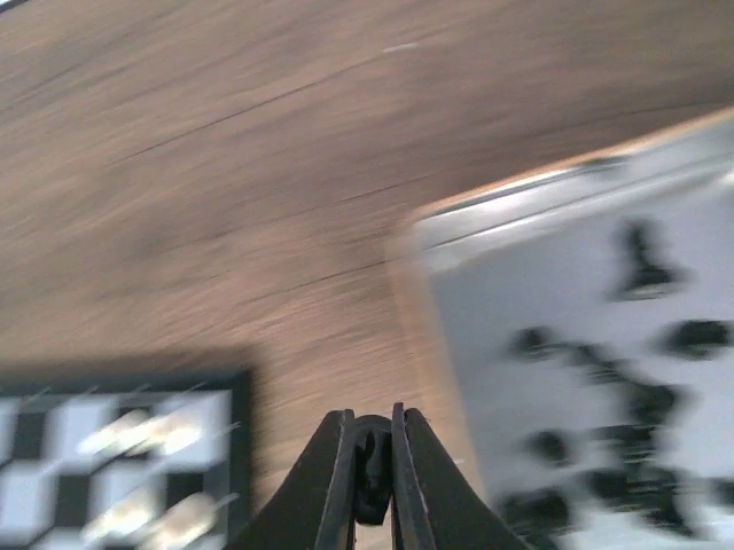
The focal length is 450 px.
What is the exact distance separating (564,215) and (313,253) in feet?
0.417

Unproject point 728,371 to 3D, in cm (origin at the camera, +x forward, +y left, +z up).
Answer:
(18.3, -15.0, -4.0)

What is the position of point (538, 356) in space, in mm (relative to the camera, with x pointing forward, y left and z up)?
(201, -78, -37)

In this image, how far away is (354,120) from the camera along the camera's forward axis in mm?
254

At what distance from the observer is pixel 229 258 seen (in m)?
0.252

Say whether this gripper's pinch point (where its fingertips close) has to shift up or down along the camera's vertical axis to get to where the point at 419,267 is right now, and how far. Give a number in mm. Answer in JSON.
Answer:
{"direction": "up", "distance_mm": 38}

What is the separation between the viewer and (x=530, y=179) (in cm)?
21.9

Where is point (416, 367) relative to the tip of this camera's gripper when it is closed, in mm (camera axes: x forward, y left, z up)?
(120, -23, -10)

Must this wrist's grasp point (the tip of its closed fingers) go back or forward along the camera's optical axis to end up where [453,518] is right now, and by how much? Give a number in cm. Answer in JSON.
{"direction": "back", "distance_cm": 4.1}

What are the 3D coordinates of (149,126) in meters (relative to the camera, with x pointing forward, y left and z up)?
(0.289, 0.140, 0.096)

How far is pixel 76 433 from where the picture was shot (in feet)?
0.756

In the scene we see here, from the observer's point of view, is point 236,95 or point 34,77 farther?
point 34,77

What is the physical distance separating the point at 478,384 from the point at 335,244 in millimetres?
101

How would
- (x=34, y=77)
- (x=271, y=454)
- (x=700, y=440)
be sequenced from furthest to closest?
(x=34, y=77) → (x=271, y=454) → (x=700, y=440)

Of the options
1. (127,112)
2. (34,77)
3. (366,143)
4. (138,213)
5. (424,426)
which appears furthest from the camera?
(34,77)

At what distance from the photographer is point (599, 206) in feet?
0.686

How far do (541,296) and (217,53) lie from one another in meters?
0.250

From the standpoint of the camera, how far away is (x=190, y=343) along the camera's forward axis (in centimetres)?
24.5

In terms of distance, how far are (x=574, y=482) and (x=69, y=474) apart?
24.2 centimetres

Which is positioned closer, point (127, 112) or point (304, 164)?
point (304, 164)

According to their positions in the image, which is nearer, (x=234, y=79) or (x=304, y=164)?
(x=304, y=164)

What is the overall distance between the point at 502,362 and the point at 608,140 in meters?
0.122

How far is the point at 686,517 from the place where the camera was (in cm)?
17.5

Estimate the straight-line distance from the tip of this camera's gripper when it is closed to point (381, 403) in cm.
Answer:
12.3

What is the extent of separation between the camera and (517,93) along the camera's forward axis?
236 mm

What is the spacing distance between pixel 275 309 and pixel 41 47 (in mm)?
285

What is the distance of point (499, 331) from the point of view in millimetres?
207
